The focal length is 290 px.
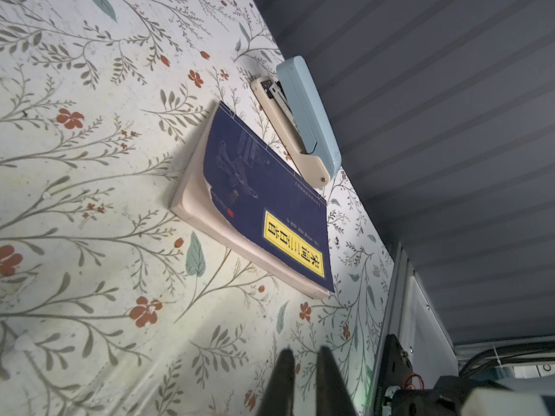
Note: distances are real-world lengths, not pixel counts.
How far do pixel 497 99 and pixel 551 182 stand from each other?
153 millimetres

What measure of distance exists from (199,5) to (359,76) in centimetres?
27.5

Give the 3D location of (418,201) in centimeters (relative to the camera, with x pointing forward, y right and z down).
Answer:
(53.4, 27.0, -1.2)

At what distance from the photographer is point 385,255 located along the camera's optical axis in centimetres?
50.5

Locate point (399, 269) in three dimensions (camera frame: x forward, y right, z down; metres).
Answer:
(0.539, 0.233, 0.109)

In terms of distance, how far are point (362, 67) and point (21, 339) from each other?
0.506 m

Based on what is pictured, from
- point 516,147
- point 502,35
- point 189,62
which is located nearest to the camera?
point 189,62

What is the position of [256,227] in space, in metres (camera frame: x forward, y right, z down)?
(0.261, -0.017, 0.016)

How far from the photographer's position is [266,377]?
0.813 ft

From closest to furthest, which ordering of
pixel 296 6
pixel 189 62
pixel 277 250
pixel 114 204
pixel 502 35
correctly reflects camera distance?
pixel 114 204 → pixel 277 250 → pixel 189 62 → pixel 502 35 → pixel 296 6

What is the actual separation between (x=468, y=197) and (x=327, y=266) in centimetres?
33.4

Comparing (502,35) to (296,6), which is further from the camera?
(296,6)

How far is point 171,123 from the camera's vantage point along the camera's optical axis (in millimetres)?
256

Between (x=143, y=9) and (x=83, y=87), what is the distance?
0.111m

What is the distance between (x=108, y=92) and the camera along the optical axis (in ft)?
0.733

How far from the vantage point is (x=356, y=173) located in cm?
56.6

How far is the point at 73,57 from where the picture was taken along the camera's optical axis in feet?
0.698

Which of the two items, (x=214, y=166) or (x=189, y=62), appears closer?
(x=214, y=166)

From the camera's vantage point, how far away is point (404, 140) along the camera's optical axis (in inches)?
19.53

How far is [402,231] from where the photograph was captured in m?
0.576

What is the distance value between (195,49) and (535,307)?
703 millimetres

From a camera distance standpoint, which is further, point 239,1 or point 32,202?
point 239,1

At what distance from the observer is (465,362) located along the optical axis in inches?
23.93
